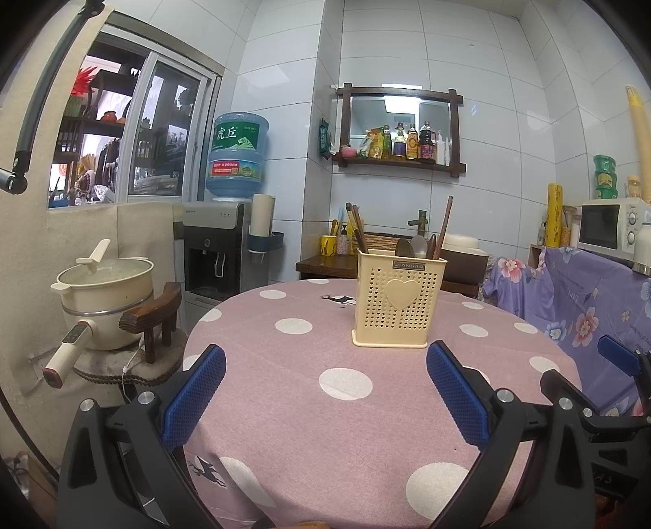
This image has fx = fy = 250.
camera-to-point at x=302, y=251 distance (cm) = 116
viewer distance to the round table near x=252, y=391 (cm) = 27
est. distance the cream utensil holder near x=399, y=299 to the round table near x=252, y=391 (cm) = 25
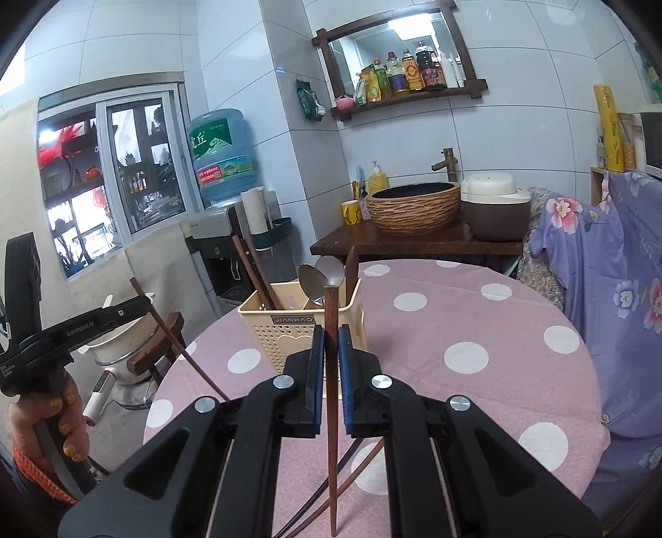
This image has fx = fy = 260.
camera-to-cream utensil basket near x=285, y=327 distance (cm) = 28
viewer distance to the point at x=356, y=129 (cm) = 115
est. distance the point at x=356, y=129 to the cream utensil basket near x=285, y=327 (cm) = 118
